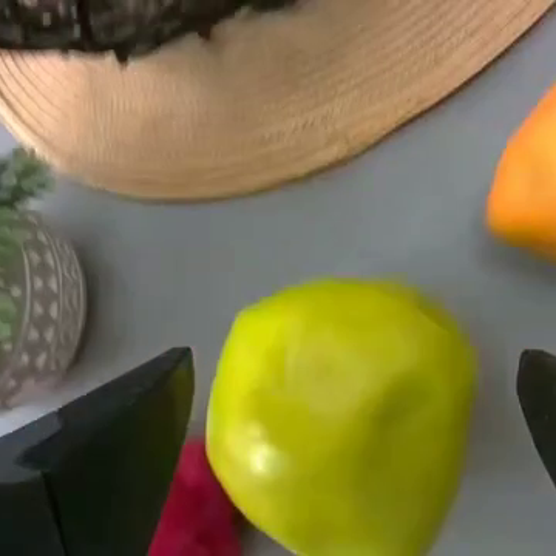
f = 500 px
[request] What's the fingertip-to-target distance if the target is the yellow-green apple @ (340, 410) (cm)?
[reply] 1.0 centimetres
